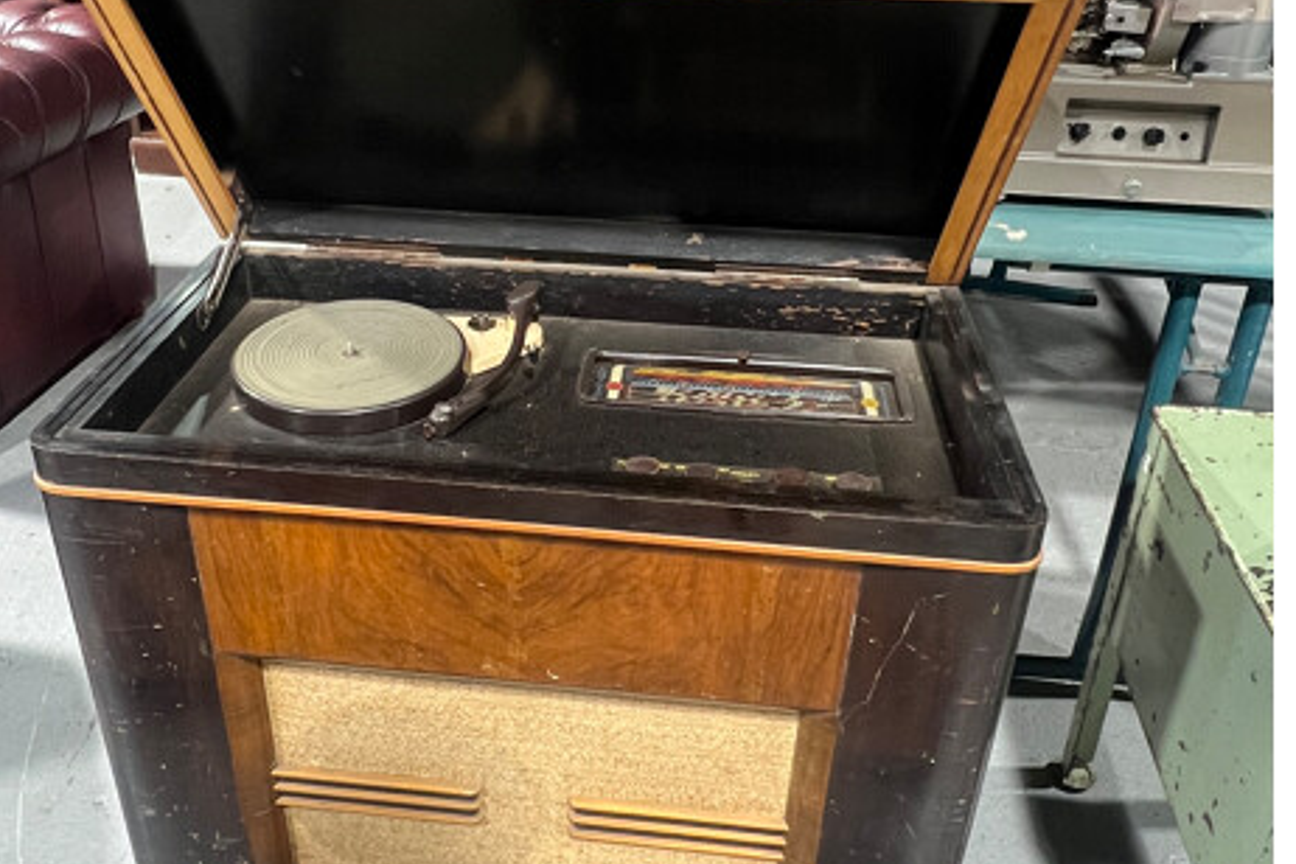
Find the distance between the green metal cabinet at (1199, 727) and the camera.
1.26 m
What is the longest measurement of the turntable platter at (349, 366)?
0.21 m
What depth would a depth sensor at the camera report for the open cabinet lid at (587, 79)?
1.27 m
